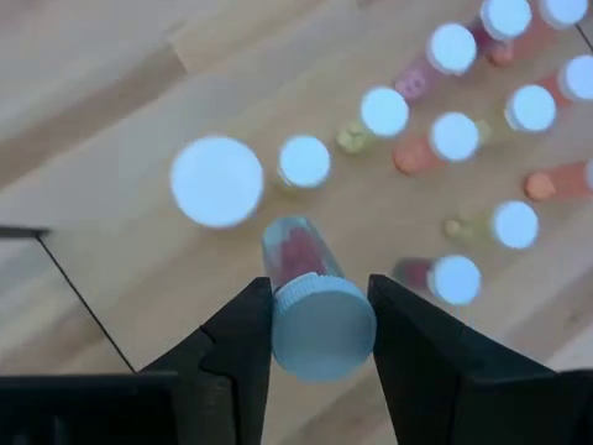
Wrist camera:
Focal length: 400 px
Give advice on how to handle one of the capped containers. Grip it gently but firmly around the cap and keep it level so it doesn't slip or knock over its neighbours.
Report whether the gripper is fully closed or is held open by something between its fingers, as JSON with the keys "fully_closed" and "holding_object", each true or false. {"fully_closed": false, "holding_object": true}
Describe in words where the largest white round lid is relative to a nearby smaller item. The largest white round lid is to the left of a small white-capped container with a yellowish body.
How far back from the lens is the standing bottles at (456, 136)? In centimetres, please. Format: JSON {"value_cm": 22.3}
what's the real distance the standing bottles at (456, 136) to the spot at (589, 87)
In centimetres, please. Format: JSON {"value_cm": 9.5}
Is the spot at (454, 183) more than 50 centimetres from where the picture was taken? Format: JSON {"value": false}
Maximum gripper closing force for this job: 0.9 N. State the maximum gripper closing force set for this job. The maximum gripper closing force is 0.9 N.
